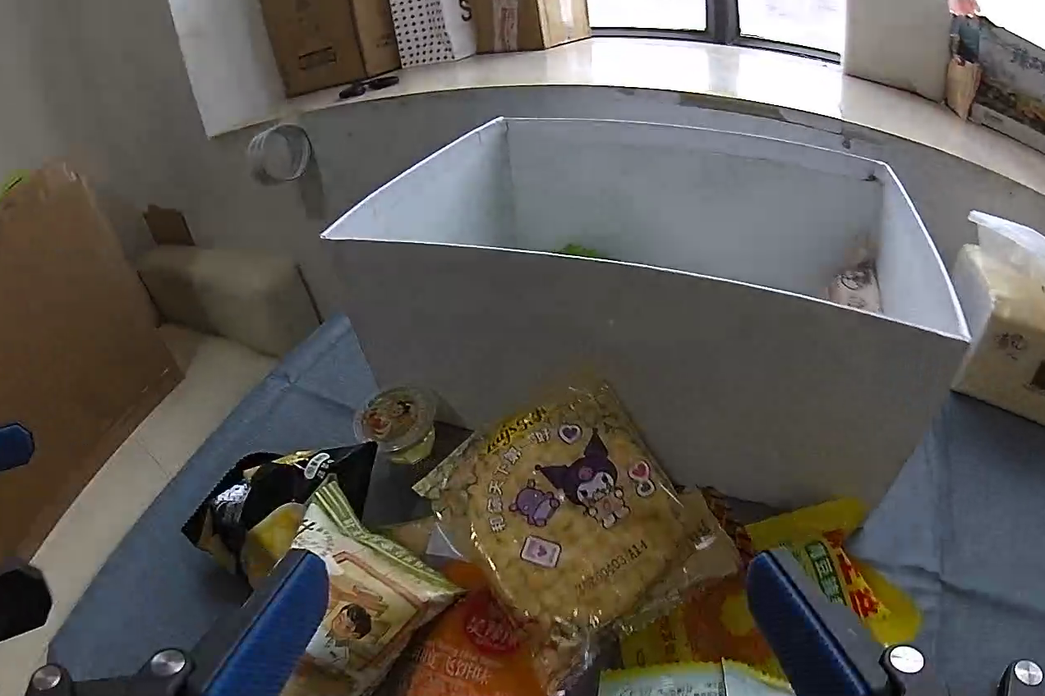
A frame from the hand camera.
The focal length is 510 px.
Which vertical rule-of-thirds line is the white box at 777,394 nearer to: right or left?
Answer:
right
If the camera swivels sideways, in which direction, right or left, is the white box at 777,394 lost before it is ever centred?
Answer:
left
